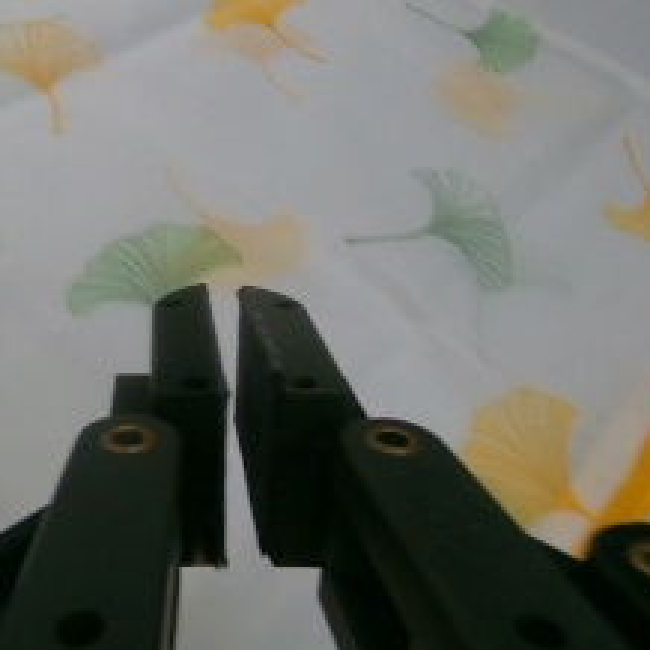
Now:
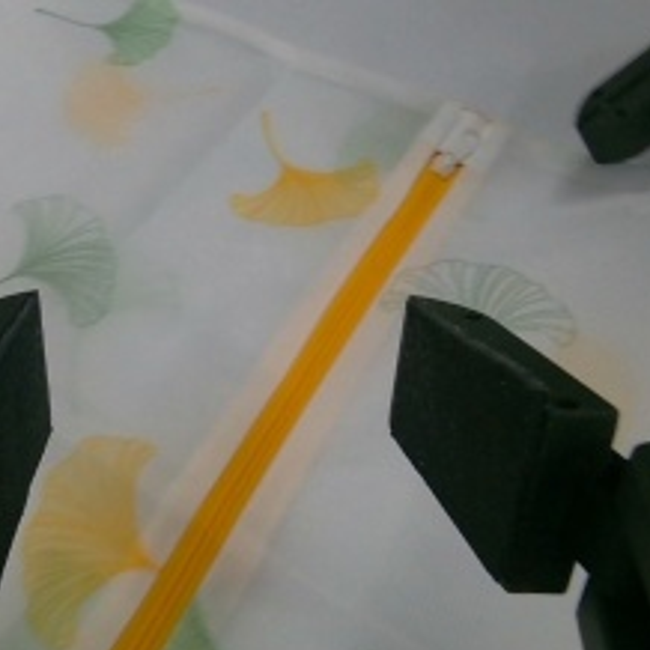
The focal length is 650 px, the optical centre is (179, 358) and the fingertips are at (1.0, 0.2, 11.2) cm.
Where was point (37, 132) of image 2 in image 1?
[421, 112]
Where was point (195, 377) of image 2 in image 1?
[599, 357]
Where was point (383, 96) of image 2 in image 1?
out of view
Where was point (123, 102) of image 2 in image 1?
[495, 103]
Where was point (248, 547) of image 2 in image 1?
out of view
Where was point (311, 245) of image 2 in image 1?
out of view
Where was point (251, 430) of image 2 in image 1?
out of view
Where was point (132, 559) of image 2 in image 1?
[565, 502]
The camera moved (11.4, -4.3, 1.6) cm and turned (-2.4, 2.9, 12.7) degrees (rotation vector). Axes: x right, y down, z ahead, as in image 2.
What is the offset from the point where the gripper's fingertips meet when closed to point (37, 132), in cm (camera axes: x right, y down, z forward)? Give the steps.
Match in image 1: (421, 112)
Lens distortion: small
With the camera's turn undone = (421, 112) rotated by (2.4, -2.9, -12.7) degrees = (326, 40)
Shift in x = 326 - 37 = 289 px
Pixels from centre = 326 - 179 = 147 px
Depth = (focal length * move right - pixels from centre * move ahead) / shift = (650 * 11.4 - 147 * 1.6) / 289 = (7410 - 235.2) / 289 = 7174.8 / 289 = 24.8 cm
Right of the camera = (x - centre x) * depth / focal length = (37 - 179) * 24.8 / 650 = -5.4 cm
Down from the camera = (y - centre y) * depth / focal length = (132 - 358) * 24.8 / 650 = -8.6 cm
Offset = (right, down, depth) - fingertips = (-5.4, -8.6, 24.8) - (1.0, 0.2, 11.2) = (-6.4, -8.8, 13.6) cm
If I closed now, would that point be between the fingertips? no
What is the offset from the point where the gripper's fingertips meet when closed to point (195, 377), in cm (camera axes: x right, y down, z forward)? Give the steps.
Match in image 1: (599, 357)
Lens distortion: small
With the camera's turn undone = (599, 357) rotated by (2.4, -2.9, -12.7) degrees = (542, 244)
Shift in x = 542 - 195 = 347 px
Pixels from centre = 542 - 179 = 363 px
Depth = (focal length * move right - pixels from centre * move ahead) / shift = (650 * 11.4 - 363 * 1.6) / 347 = (7410 - 580.8) / 347 = 6829.2 / 347 = 19.7 cm
Right of the camera = (x - centre x) * depth / focal length = (195 - 179) * 19.7 / 650 = 0.5 cm
Down from the camera = (y - centre y) * depth / focal length = (377 - 358) * 19.7 / 650 = 0.6 cm
Offset = (right, down, depth) - fingertips = (0.5, 0.6, 19.7) - (1.0, 0.2, 11.2) = (-0.5, 0.4, 8.5) cm
If I closed now, would that point be between the fingertips? no
